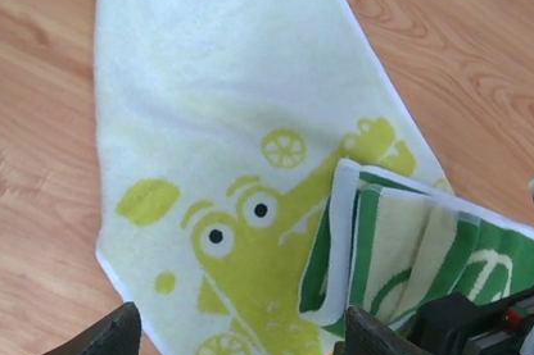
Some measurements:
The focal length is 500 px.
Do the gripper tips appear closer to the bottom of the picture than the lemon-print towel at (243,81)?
Yep.
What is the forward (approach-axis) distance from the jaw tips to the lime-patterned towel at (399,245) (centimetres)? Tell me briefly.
Estimated 14.5 centimetres.
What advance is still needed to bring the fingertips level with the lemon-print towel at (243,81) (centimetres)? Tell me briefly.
21.8 centimetres or so.
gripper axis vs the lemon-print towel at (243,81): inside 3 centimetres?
Nope
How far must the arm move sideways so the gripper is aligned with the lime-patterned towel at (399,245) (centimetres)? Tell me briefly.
Something like 10.6 centimetres to the right.
